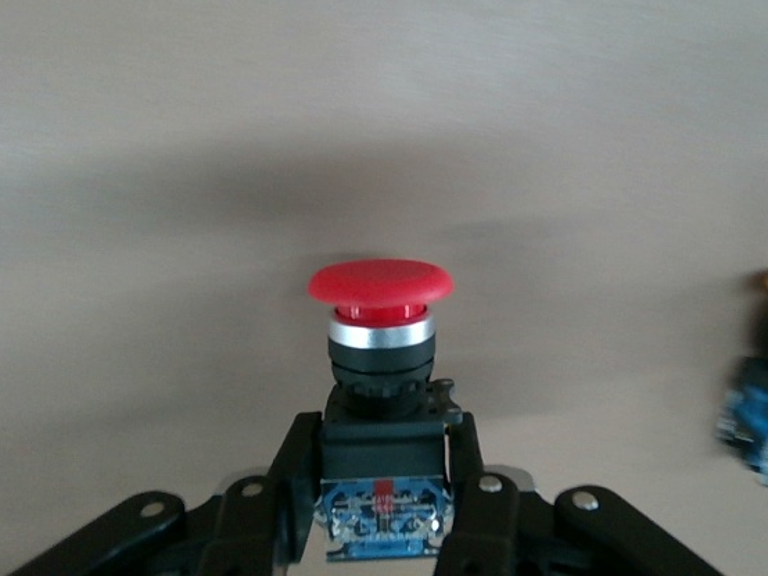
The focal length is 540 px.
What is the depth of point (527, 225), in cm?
19.5
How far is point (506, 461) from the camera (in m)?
0.216
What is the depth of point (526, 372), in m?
0.208
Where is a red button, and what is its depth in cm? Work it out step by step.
Position in the image: (374, 292)
Opposite edges: (309, 293), (448, 293)
Size in pixels = 448 - 309 = 139 px
Physical size ~ 3.7 cm
Distance = focal length * physical size / size in pixels = 540 * 3.7 / 139 = 14.4 cm
